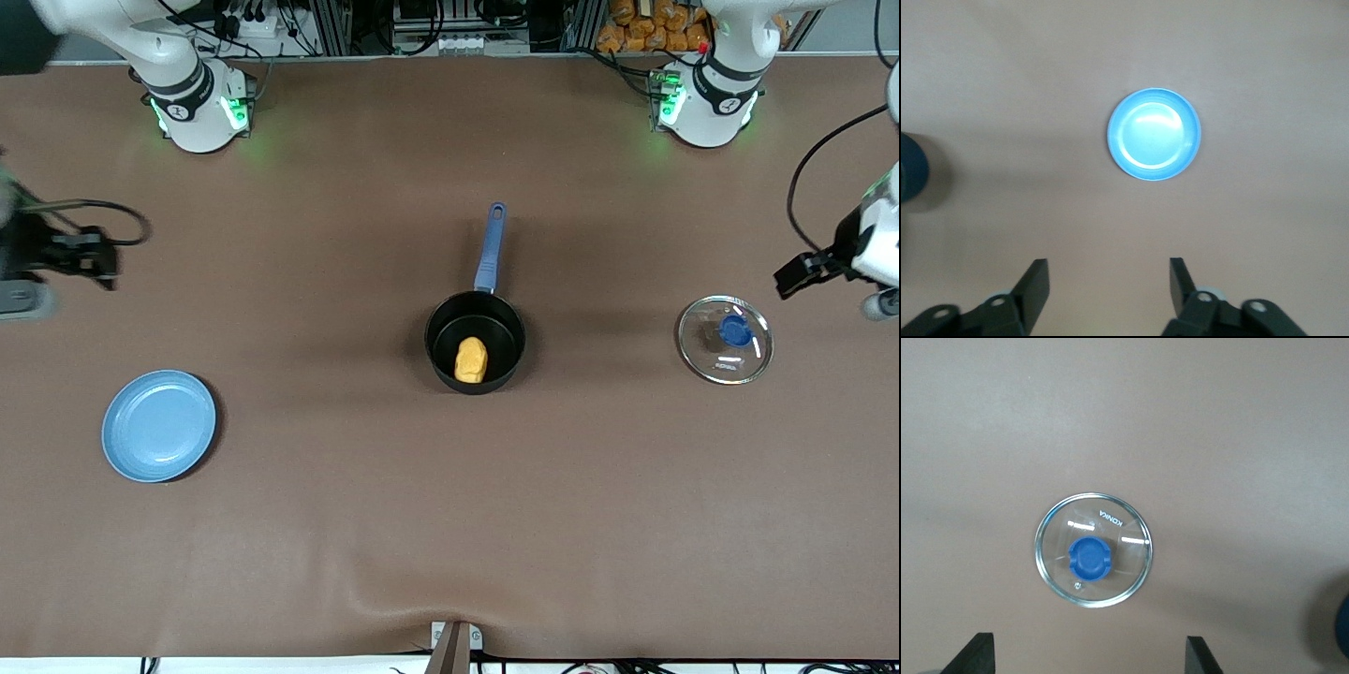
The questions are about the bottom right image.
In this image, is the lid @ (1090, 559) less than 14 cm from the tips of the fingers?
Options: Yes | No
No

